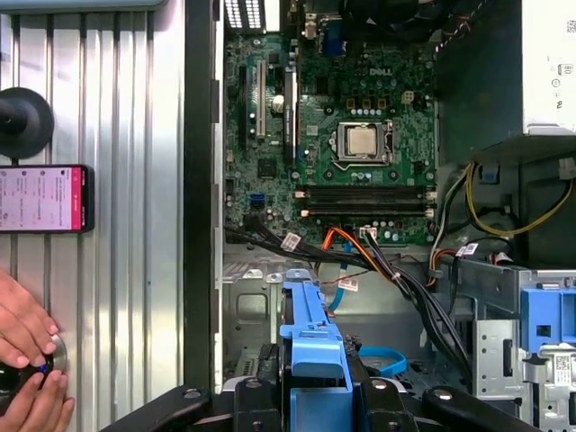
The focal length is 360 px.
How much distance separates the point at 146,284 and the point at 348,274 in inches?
9.37

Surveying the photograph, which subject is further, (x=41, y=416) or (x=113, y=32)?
(x=113, y=32)

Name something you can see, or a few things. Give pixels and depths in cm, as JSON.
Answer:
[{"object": "phone", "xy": [45, 198], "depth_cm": 40.8}]

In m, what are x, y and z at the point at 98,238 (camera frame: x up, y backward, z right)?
(-0.020, -0.422, -0.224)

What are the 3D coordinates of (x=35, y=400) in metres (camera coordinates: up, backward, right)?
(-0.196, -0.384, -0.273)

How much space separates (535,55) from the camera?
0.27 m

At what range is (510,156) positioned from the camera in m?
0.36

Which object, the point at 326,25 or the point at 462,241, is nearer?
the point at 326,25

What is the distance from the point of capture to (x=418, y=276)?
419mm

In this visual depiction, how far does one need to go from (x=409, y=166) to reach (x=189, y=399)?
14.69 inches

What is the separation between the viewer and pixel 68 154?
0.42 m

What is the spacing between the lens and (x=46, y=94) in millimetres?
422

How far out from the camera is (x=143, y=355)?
0.42 metres

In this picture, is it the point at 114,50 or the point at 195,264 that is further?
the point at 114,50

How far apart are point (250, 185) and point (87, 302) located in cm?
24.0

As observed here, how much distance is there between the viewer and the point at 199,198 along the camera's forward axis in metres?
0.25

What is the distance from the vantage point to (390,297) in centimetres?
43.0

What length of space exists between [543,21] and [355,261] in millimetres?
250
